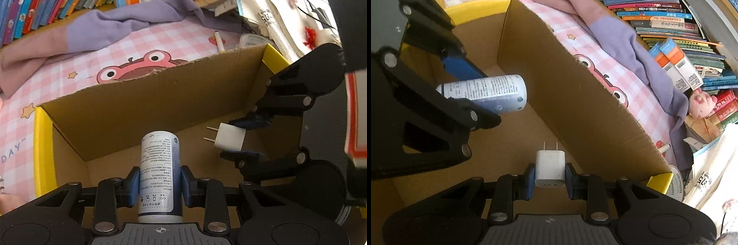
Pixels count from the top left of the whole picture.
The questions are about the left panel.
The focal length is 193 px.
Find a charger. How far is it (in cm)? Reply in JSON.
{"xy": [229, 137], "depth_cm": 18.1}
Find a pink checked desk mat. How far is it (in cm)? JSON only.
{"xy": [58, 80], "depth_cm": 32.6}
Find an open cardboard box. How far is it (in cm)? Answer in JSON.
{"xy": [161, 101], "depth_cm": 18.8}
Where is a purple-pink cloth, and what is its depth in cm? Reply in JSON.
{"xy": [99, 28], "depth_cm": 35.0}
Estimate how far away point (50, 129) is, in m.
0.144
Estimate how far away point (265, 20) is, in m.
0.282
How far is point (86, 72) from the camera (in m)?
0.332
